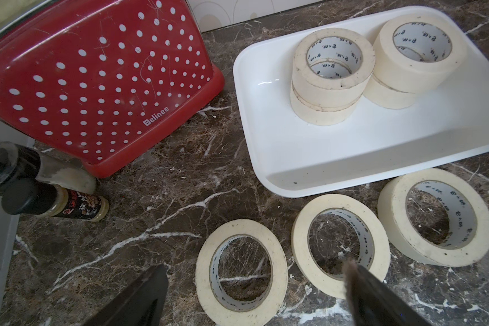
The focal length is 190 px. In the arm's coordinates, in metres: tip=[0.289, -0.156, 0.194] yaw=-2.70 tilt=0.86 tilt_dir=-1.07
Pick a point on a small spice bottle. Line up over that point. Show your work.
Small spice bottle: pixel (35, 197)
Where the gripper would land: (265, 258)
Error right in the picture ≈ -0.263 m
Error up in the picture ≈ 0.062 m
Picture right, in the arm's axes = (cos(yaw), sin(yaw)) = (cos(-2.70), sin(-2.70)) = (-0.904, -0.427)
Picture up, in the arm's axes = (-sin(yaw), cos(yaw)) = (0.427, -0.904)
Move = error right × picture right + error up × picture up = -0.263 × (-0.904, -0.427) + 0.062 × (0.427, -0.904) = (0.264, 0.056) m
Goal = tip + move = (0.289, -0.156) + (0.264, 0.056) = (0.553, -0.100) m
Length of the move = √(0.264² + 0.056²) = 0.270 m
Lined up before the move (within 0.02 m)? 0.270 ≥ 0.02, so no
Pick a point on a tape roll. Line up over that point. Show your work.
Tape roll: pixel (240, 316)
Where the gripper would land: (265, 258)
Error right in the picture ≈ -0.030 m
Error up in the picture ≈ -0.057 m
Picture right, in the arm's axes = (cos(yaw), sin(yaw)) = (cos(-2.70), sin(-2.70)) = (-0.904, -0.427)
Picture up, in the arm's axes = (-sin(yaw), cos(yaw)) = (0.427, -0.904)
Move = error right × picture right + error up × picture up = -0.030 × (-0.904, -0.427) + (-0.057) × (0.427, -0.904) = (0.003, 0.064) m
Goal = tip + move = (0.289, -0.156) + (0.003, 0.064) = (0.292, -0.092) m
Length of the move = √(0.003² + 0.064²) = 0.064 m
Lined up before the move (within 0.02 m)? 0.064 ≥ 0.02, so no
